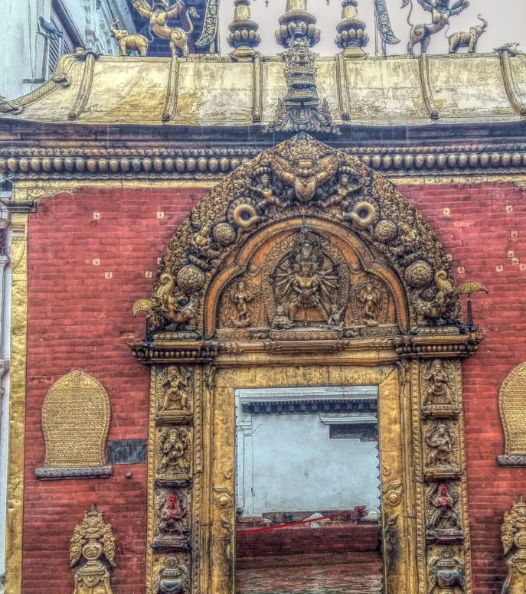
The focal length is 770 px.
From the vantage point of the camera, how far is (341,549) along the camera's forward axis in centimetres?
1611

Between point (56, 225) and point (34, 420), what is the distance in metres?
1.92

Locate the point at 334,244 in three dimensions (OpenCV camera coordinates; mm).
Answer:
(712, -522, 7634)

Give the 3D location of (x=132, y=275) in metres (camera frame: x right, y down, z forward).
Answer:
(-1.28, -0.21, 7.68)

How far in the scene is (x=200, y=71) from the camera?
28.3ft

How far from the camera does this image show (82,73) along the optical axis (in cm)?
859

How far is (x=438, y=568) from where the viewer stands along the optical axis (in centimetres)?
702

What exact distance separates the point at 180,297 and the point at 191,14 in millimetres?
3591

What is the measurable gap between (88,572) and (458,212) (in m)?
4.97

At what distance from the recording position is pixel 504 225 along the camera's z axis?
7.64 meters

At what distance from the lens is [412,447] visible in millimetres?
7286

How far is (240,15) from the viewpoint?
918 cm

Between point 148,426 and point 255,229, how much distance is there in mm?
2167

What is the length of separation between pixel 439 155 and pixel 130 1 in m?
11.6

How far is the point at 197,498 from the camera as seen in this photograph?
23.8ft

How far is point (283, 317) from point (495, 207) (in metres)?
2.42

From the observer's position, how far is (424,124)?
765 cm

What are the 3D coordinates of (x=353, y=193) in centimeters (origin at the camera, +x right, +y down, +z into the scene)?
(88, -101, 748)
